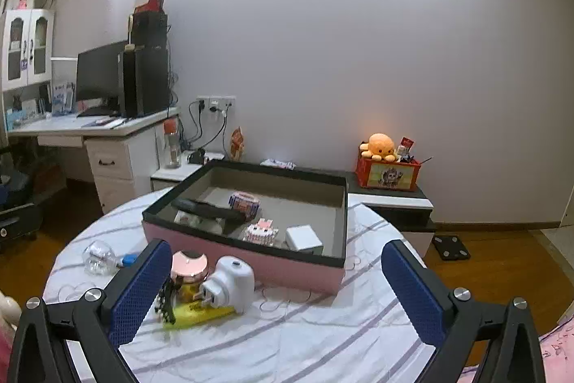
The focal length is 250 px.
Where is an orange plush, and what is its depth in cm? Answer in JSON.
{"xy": [380, 147], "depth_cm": 116.3}
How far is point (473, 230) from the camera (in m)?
1.449
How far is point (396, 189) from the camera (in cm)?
121.5
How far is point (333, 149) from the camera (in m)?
1.400
